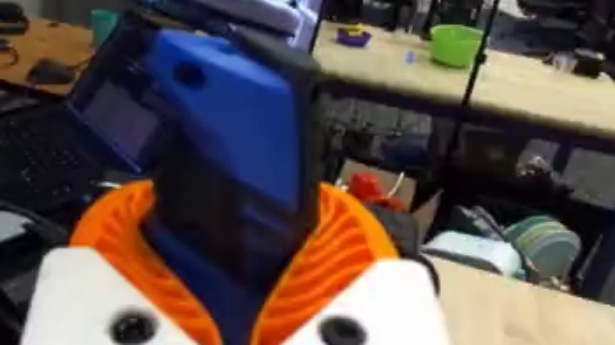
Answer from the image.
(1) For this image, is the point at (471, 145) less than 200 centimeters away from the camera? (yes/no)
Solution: no
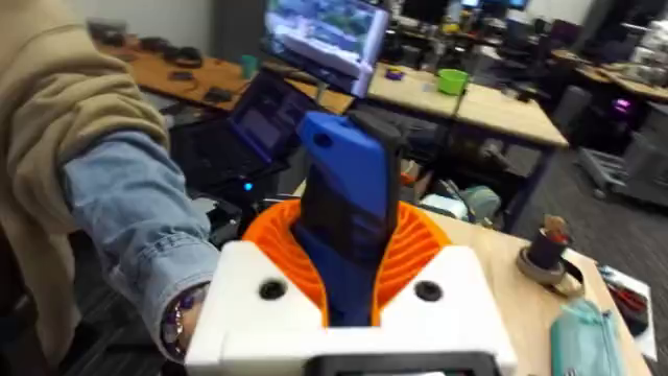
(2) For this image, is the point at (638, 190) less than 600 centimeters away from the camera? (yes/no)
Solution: yes
